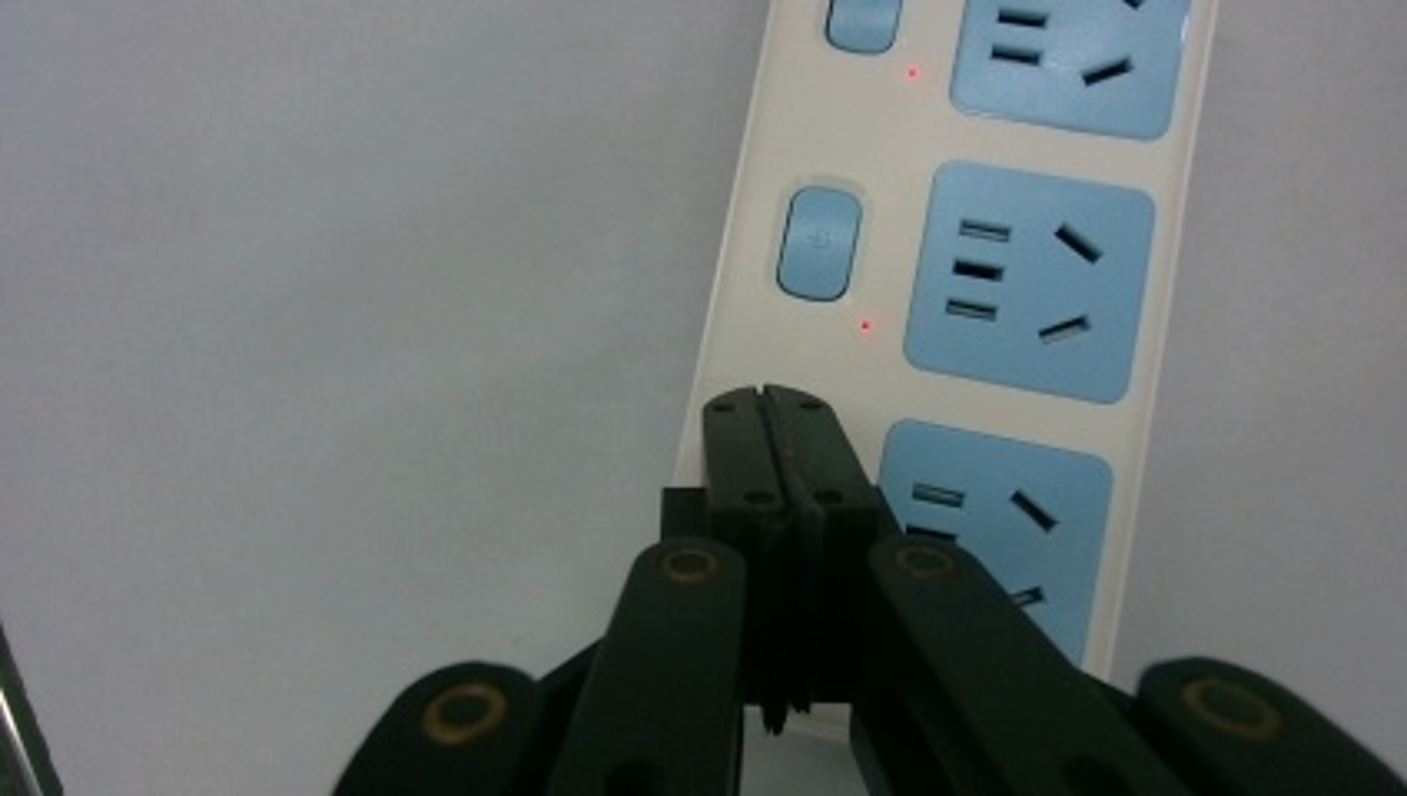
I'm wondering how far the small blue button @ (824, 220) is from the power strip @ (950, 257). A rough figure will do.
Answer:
2 cm
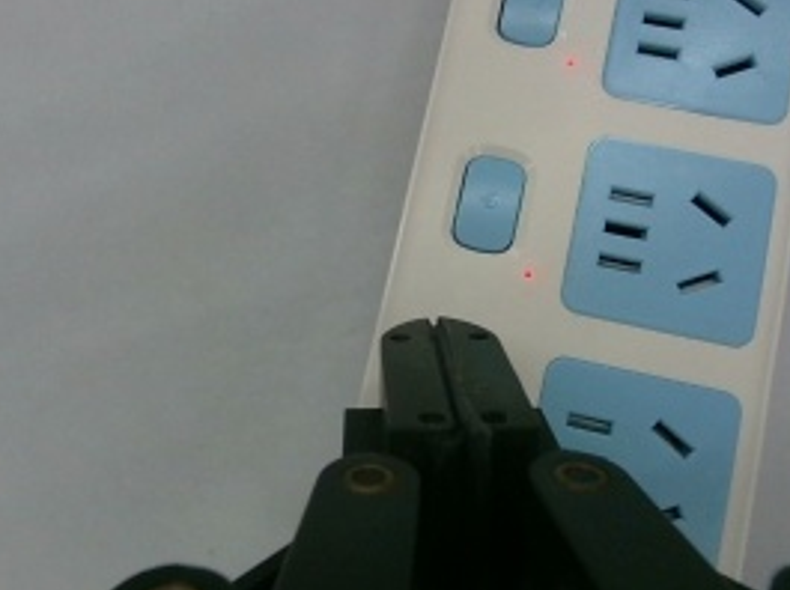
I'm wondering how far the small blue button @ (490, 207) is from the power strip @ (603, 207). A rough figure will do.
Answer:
2 cm
